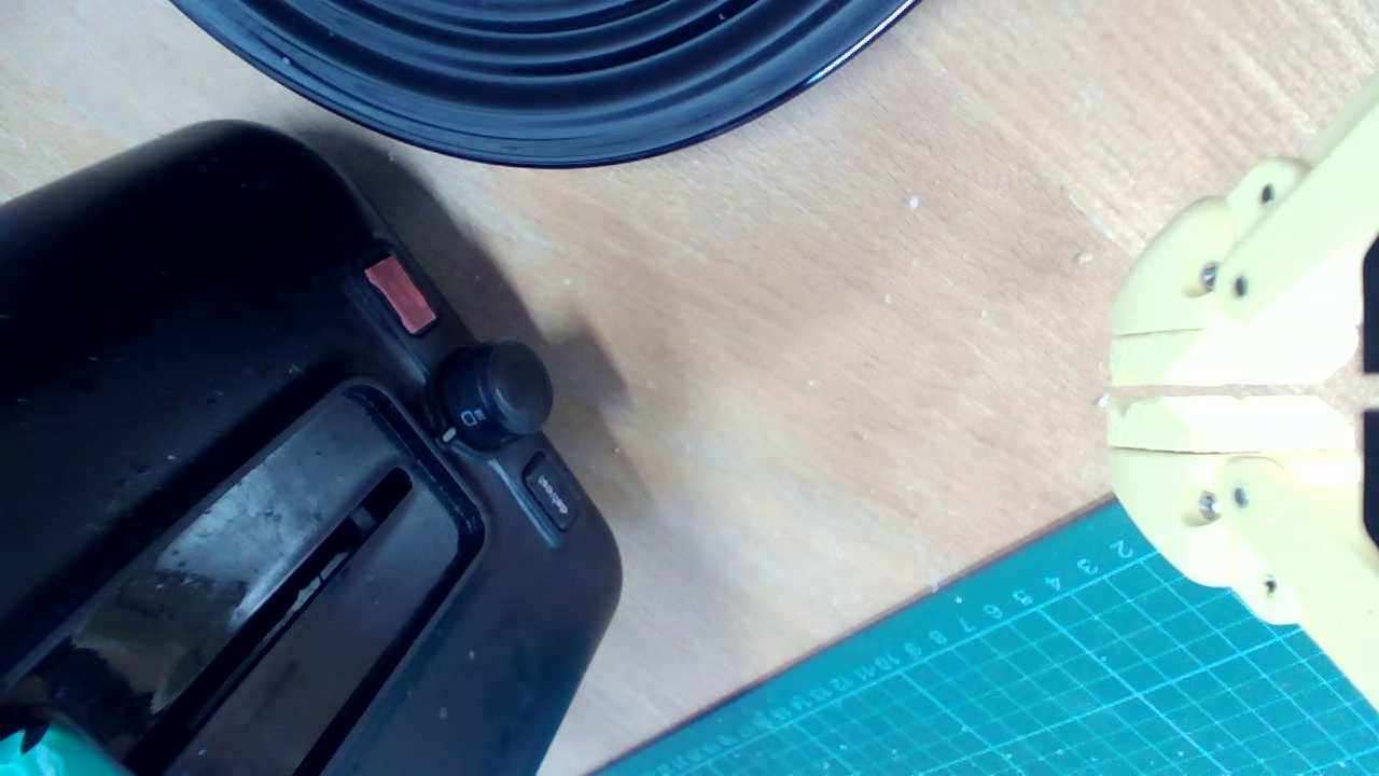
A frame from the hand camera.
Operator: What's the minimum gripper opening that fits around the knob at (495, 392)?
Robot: Best guess: 3.7 cm.
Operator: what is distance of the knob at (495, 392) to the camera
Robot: It's 25.8 cm away.
